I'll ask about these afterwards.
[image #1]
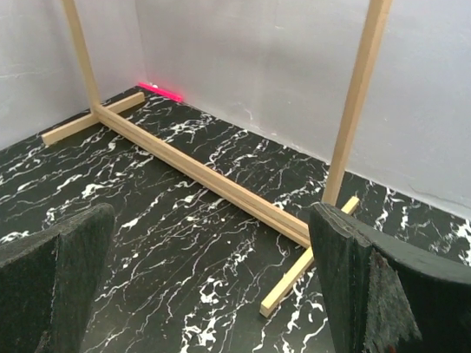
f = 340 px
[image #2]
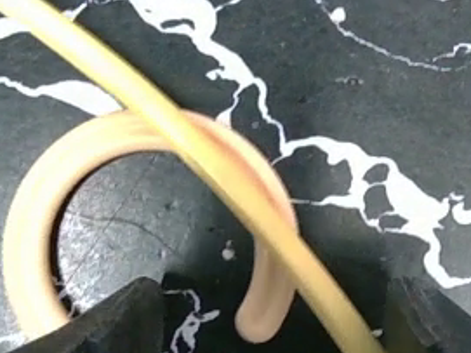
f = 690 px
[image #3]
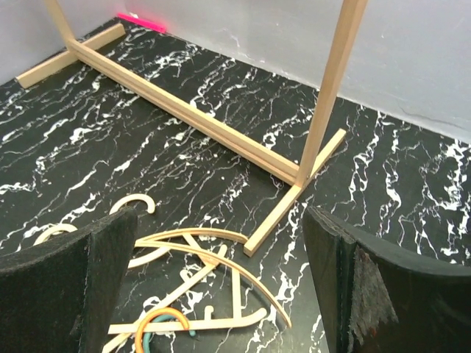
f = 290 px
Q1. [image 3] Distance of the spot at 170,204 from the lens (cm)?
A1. 44.2 cm.

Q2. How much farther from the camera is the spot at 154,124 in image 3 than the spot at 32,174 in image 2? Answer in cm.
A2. 37.9 cm.

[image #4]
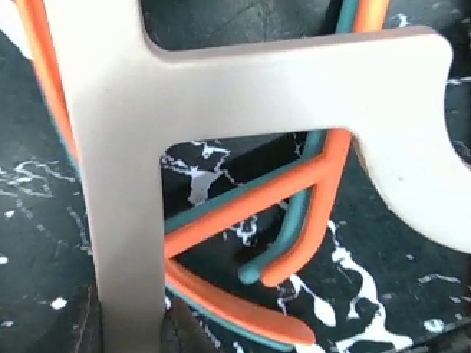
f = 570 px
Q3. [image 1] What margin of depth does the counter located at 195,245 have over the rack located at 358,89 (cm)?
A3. 20.1 cm.

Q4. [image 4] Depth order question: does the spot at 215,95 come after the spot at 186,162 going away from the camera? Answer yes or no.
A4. No.

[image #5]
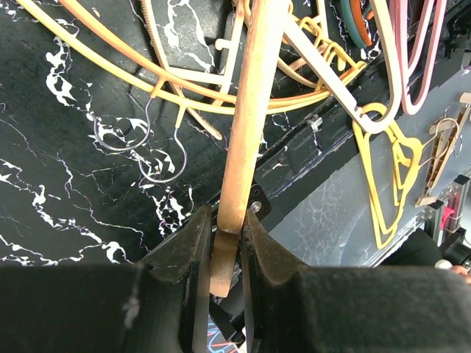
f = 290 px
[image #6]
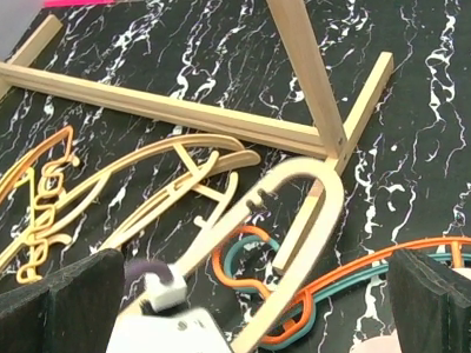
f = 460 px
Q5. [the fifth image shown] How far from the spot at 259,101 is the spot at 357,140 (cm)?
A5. 40.7 cm.

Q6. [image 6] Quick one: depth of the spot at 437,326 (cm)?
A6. 10.2 cm.

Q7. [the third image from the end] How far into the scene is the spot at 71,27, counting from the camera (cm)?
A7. 9.3 cm.

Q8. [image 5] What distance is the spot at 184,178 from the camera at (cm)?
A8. 33.9 cm.

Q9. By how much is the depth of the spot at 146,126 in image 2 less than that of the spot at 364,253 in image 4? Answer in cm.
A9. 4.5 cm.

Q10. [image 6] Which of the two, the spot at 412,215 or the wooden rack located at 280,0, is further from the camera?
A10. The spot at 412,215.

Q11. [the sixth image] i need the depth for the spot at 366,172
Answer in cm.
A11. 45.8 cm.

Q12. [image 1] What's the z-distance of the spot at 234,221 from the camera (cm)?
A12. 58.5 cm.

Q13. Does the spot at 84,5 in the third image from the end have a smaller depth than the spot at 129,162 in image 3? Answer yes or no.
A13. Yes.

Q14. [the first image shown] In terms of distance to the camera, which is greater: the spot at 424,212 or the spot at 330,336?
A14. The spot at 424,212.

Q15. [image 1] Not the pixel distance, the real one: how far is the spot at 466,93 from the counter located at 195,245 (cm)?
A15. 48.0 cm.

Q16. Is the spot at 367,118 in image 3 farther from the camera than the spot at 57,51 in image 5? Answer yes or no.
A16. Yes.

